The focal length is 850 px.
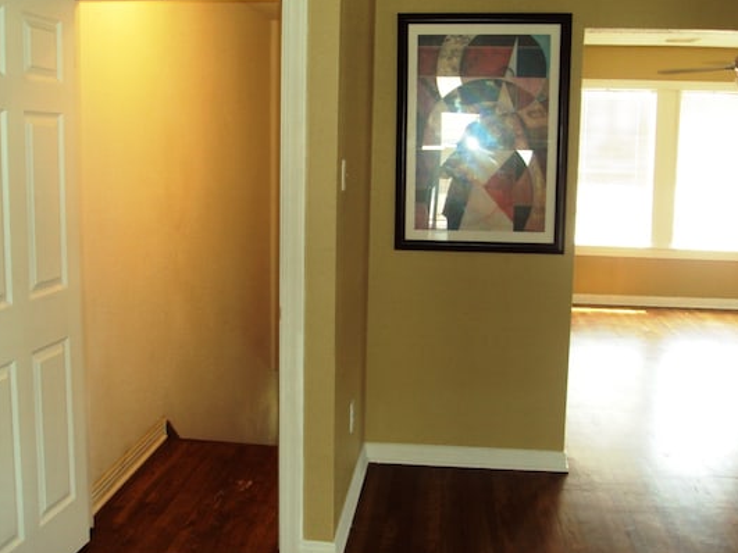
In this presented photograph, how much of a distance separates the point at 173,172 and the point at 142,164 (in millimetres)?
357

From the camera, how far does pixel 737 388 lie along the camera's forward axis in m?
5.89

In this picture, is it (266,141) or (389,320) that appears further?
(266,141)

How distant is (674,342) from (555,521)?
4.20 m

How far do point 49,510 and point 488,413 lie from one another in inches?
82.8

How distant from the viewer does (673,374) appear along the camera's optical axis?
6224 millimetres

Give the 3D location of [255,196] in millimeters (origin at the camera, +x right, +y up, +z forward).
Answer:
(-757, 531, 5611)

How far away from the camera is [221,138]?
495cm

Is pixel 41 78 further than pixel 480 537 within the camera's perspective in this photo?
No

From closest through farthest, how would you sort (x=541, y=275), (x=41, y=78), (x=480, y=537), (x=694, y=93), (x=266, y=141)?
1. (x=41, y=78)
2. (x=480, y=537)
3. (x=541, y=275)
4. (x=266, y=141)
5. (x=694, y=93)

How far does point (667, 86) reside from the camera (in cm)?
873

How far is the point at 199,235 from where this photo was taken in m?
4.67

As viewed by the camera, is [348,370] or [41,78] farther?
[348,370]

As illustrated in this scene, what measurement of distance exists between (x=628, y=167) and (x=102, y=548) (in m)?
7.13

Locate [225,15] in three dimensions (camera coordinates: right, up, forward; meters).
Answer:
(-0.85, 1.54, 4.97)

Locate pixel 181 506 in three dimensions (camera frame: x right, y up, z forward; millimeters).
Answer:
(-796, -975, 3603)

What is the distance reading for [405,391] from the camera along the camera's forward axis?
164 inches

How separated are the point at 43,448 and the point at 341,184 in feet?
4.47

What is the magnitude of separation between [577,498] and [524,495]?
0.76ft

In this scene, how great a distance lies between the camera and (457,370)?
13.6 feet

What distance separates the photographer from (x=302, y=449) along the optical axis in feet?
10.1

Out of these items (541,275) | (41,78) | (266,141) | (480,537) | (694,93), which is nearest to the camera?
(41,78)

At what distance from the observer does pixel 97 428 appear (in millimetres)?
3615
